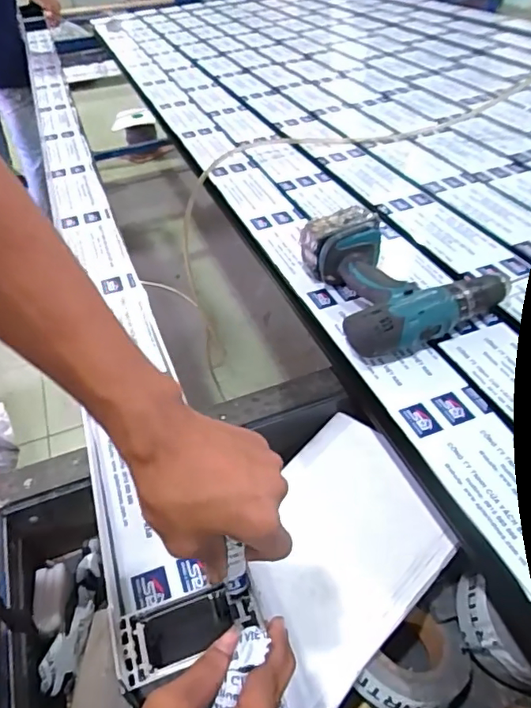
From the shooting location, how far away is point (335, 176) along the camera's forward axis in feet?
3.33

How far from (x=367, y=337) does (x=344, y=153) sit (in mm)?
604

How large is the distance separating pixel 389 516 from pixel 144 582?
266mm

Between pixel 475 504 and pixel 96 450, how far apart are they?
1.185ft

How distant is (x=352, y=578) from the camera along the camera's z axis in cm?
54.6

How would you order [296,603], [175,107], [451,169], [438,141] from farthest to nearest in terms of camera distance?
[175,107]
[438,141]
[451,169]
[296,603]

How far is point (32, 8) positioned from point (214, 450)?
246.6cm

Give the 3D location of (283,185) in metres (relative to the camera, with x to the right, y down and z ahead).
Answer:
(0.033, -0.313, 0.996)

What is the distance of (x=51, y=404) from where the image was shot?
1.87 m

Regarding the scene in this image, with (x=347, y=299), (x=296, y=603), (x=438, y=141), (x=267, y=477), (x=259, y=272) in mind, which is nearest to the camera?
(x=267, y=477)

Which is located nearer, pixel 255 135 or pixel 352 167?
pixel 352 167

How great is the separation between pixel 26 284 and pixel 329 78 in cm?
138.1

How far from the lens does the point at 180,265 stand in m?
2.25

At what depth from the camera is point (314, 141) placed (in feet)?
3.73

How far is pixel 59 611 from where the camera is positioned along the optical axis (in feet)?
1.88

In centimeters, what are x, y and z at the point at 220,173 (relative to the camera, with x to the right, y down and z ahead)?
(-9.1, -36.6, 108.7)

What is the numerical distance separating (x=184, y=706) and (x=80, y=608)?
301mm

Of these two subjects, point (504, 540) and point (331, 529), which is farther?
point (331, 529)

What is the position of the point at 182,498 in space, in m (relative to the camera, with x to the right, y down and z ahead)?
(-0.051, 0.089, 0.329)

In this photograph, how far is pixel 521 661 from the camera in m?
0.48

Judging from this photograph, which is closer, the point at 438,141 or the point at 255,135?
the point at 438,141

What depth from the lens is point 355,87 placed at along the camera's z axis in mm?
1368

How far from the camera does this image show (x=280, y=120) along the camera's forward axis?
1259 mm
